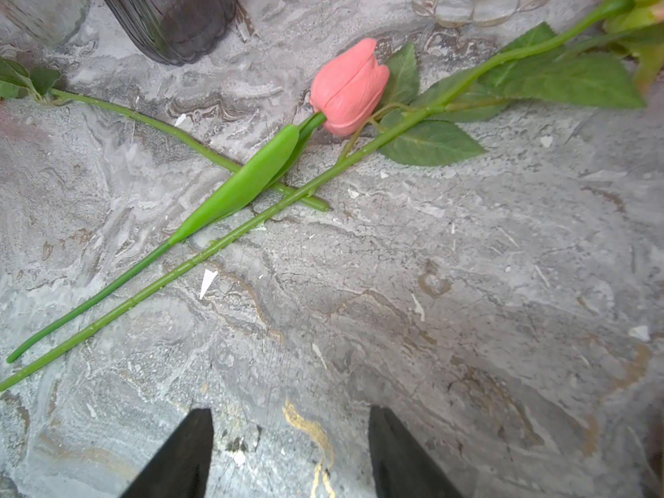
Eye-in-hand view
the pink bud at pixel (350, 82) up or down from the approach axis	up
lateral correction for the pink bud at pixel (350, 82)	right
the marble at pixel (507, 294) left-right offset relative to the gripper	9.9 cm right
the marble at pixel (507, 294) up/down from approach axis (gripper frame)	0.9 cm up
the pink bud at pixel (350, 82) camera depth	15.9 cm
